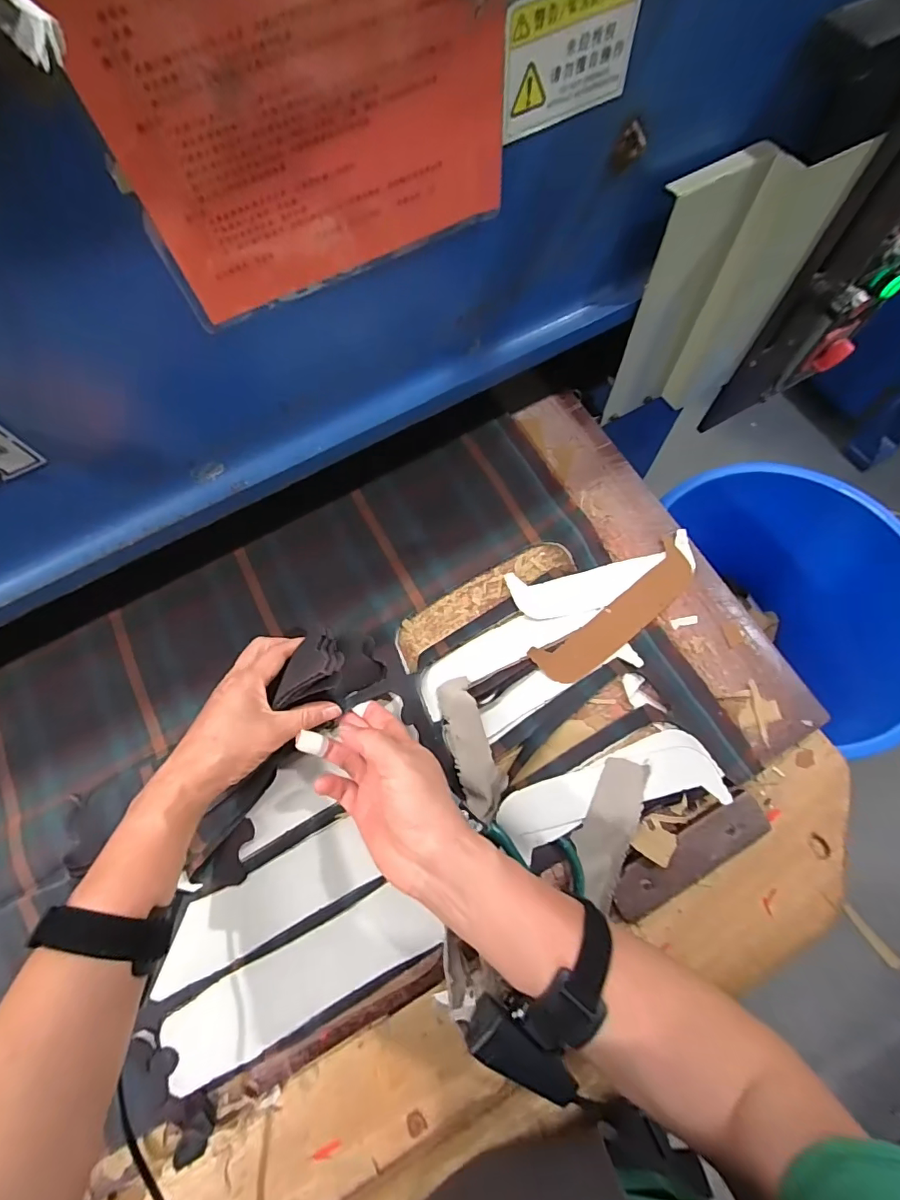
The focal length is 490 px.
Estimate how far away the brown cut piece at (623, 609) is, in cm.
48.4
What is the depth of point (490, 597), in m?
0.490
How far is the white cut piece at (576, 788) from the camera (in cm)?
42.3
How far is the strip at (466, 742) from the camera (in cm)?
43.7
